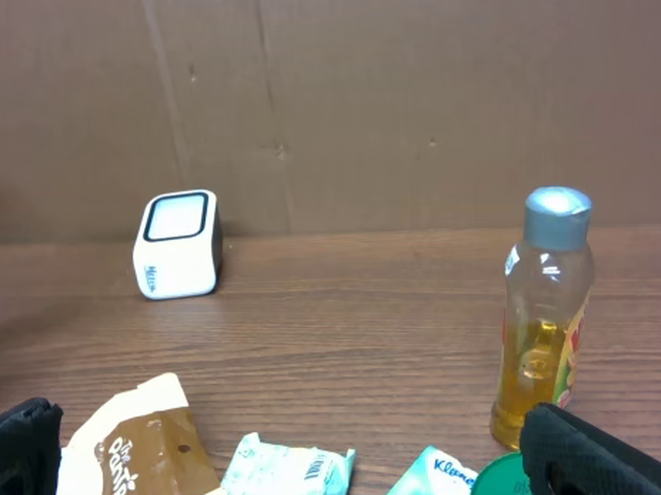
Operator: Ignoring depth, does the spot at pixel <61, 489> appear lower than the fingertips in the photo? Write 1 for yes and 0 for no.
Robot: 1.
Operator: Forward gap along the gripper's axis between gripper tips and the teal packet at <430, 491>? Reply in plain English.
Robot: Measured along the approach axis, the fingertips are short of the teal packet at <430, 491> by 0.100 m.
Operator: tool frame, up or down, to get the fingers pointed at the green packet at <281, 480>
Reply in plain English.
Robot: In gripper coordinates, the vertical direction toward the green packet at <281, 480> is down.
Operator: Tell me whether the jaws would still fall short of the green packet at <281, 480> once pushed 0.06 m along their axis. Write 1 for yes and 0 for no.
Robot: 1
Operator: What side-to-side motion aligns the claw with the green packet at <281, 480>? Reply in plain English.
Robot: The lateral shift required before the jaws line up with the green packet at <281, 480> is 0.012 m left.
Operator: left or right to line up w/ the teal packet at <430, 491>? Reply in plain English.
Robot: To center on the teal packet at <430, 491>, the arm must translate right.
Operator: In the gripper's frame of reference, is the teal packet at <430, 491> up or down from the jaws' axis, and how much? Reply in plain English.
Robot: The up/down move of the end effector in its own frame that lines it up with the teal packet at <430, 491> is 0.146 m down.
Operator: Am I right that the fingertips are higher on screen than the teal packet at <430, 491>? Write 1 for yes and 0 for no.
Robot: 1.
